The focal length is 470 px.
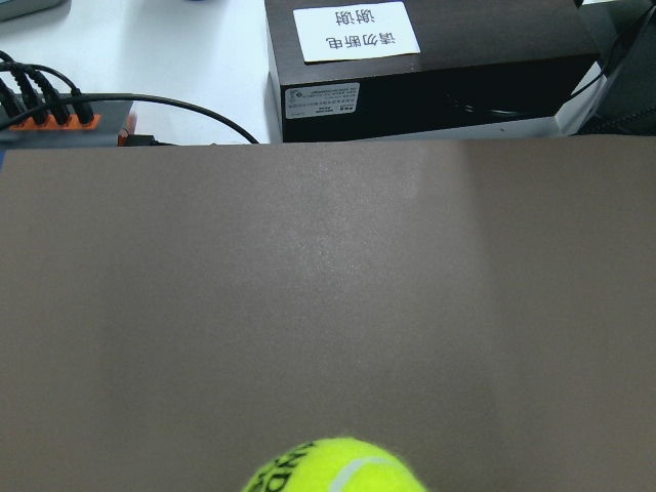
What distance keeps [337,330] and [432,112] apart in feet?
0.70

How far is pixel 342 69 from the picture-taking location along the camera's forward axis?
31.5 cm

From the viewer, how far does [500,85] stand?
343 millimetres

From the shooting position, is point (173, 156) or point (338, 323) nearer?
point (338, 323)

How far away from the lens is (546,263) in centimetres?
22.4

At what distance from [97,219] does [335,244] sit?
0.11 meters

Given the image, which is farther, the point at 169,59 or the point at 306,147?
the point at 169,59

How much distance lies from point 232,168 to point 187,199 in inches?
1.06

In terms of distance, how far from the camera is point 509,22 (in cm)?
34.1

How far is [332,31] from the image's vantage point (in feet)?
1.07

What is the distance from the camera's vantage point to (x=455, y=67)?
12.64 inches

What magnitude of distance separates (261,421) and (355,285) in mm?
70

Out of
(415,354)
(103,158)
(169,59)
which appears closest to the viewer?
(415,354)

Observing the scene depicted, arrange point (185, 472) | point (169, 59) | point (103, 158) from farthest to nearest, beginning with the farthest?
point (169, 59)
point (103, 158)
point (185, 472)

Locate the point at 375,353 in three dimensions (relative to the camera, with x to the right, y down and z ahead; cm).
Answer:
(2.0, 4.6, 20.2)

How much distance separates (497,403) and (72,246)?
0.20 meters

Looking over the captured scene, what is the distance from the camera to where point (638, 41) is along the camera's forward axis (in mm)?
371

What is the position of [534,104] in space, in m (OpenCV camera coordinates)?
(0.161, -0.110, 0.369)

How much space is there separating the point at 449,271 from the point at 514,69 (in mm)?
191

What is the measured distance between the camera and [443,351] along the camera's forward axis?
0.20 meters

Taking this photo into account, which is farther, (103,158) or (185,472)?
(103,158)

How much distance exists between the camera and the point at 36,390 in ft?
0.62

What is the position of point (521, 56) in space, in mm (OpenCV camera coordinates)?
(134, -130, 328)
